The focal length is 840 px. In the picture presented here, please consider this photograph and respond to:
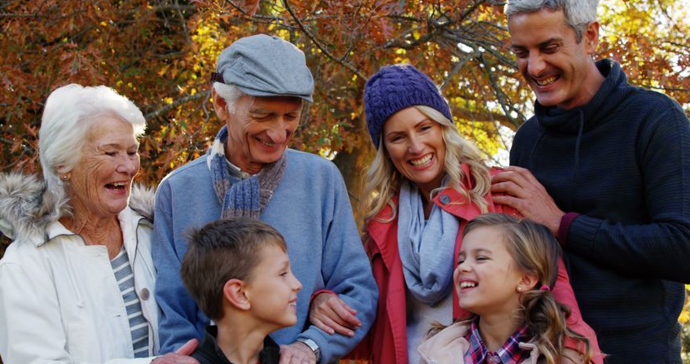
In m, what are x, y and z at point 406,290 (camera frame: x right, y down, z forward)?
(0.21, 0.37, 2.85)

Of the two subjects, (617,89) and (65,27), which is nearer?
(617,89)

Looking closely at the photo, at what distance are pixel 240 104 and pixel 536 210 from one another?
101 centimetres

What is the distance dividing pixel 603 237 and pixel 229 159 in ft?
4.12

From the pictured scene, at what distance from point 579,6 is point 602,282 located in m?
0.84

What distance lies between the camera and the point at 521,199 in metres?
2.69

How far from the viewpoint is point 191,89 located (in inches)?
237

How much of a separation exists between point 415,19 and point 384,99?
7.59 ft

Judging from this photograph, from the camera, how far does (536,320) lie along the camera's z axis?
2.51m

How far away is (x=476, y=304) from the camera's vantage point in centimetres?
256

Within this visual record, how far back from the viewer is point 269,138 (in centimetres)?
276

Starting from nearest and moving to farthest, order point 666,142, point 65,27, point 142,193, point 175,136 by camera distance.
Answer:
1. point 666,142
2. point 142,193
3. point 175,136
4. point 65,27

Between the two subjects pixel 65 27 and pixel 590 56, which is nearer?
pixel 590 56

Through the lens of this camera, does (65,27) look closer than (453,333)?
No

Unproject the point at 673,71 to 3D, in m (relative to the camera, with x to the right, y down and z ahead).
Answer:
(2.05, -0.69, 5.24)

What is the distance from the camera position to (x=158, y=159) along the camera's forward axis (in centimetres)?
519

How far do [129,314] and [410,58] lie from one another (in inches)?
142

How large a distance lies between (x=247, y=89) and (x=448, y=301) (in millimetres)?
963

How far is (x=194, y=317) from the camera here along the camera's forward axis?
2.77 metres

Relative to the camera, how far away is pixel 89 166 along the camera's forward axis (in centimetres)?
272

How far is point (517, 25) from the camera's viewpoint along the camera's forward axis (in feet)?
8.56

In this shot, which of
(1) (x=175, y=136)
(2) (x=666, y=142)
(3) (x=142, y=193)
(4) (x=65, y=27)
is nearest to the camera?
(2) (x=666, y=142)

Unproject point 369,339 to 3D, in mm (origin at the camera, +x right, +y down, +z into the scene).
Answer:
(85, 549, 2928)
